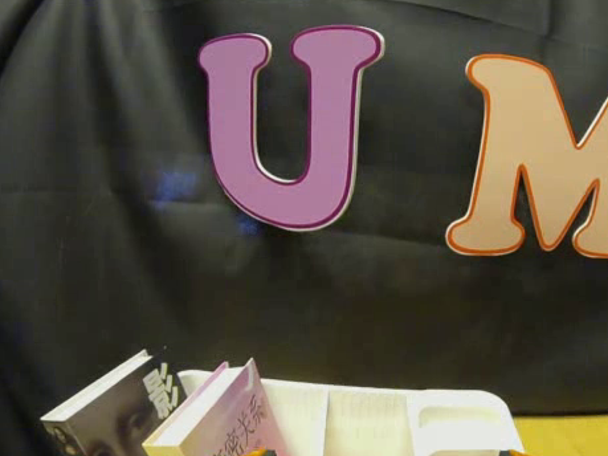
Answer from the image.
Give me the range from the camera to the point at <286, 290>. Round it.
about 61 centimetres
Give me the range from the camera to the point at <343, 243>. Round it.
about 57 centimetres
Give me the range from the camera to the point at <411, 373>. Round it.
about 61 centimetres
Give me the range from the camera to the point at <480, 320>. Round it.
about 57 centimetres
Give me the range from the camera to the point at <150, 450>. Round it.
about 21 centimetres
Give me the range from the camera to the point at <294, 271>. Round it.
about 60 centimetres
